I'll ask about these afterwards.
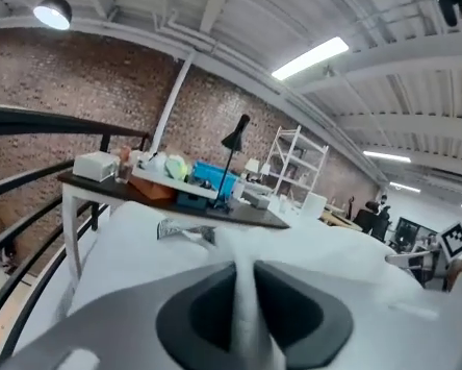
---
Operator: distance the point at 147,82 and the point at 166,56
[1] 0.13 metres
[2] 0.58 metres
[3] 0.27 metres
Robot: [2] 0.58 metres
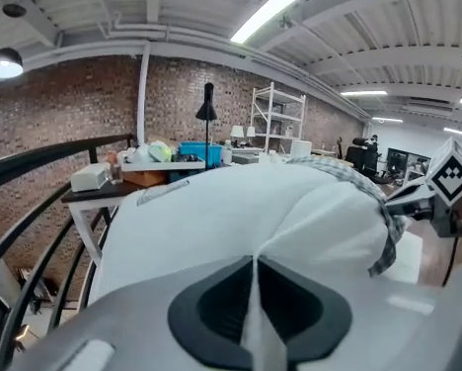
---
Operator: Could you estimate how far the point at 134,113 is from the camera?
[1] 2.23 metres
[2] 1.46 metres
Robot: [1] 2.23 metres
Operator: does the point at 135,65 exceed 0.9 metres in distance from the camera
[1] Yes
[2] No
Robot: [1] Yes
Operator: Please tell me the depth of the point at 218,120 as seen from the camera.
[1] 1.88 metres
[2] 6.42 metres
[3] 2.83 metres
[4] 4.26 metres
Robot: [3] 2.83 metres
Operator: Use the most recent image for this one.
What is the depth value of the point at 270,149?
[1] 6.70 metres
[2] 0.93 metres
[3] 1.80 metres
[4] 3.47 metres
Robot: [4] 3.47 metres
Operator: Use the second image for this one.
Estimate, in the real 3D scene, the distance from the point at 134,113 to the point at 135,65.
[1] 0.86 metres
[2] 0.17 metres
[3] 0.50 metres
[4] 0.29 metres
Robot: [1] 0.86 metres
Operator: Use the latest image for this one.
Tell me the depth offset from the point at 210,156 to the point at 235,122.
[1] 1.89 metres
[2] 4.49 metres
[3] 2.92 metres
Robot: [1] 1.89 metres
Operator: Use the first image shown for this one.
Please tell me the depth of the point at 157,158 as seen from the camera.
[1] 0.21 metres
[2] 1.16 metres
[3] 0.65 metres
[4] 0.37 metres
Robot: [3] 0.65 metres
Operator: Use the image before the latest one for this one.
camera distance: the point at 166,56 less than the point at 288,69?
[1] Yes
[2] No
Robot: [2] No
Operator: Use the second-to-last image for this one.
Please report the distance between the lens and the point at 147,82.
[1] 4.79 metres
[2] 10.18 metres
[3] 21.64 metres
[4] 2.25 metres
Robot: [4] 2.25 metres
